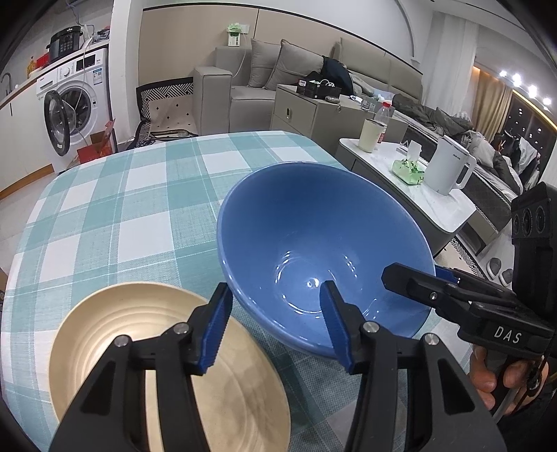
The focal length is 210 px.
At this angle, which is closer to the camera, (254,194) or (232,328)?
(232,328)

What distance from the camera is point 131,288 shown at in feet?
0.480

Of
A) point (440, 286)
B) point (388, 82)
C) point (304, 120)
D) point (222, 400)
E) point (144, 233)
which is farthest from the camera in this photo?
point (388, 82)

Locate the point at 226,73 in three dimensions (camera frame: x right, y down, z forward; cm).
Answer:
(-30.9, -96.7, 101.9)

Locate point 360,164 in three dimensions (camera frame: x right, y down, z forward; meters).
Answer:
(0.321, -0.253, 0.745)

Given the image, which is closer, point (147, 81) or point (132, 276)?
point (132, 276)

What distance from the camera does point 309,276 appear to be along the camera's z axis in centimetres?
20.1

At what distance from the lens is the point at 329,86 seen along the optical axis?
0.778 metres

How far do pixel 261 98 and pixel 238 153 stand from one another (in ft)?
3.602

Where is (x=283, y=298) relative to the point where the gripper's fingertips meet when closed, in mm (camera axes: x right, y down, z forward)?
(6, 24, 50)

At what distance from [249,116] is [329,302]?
4.673ft

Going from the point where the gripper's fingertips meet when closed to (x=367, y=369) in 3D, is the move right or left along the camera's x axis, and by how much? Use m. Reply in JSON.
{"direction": "right", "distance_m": 0.034}

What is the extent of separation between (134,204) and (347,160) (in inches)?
30.35

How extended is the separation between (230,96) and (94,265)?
128.7 centimetres

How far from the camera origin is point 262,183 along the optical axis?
174mm

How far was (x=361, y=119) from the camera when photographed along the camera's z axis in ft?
2.881

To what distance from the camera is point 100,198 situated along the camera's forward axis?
26.6 centimetres

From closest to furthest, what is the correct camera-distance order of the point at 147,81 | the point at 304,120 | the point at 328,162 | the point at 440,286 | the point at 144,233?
the point at 440,286, the point at 144,233, the point at 328,162, the point at 304,120, the point at 147,81

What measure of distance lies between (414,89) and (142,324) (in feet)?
12.535

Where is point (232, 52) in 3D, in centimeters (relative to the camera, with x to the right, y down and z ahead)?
(-37.8, -153.4, 132.3)

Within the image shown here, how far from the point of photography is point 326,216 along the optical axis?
211mm

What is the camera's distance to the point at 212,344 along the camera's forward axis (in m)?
0.079

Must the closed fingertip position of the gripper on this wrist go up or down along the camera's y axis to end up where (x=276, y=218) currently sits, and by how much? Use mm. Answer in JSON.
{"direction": "up", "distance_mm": 46}

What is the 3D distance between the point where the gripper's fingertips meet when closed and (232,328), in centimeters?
5.2

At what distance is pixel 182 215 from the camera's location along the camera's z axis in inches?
10.65

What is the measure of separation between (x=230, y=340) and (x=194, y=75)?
1.959m

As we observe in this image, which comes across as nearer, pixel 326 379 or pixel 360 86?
pixel 326 379
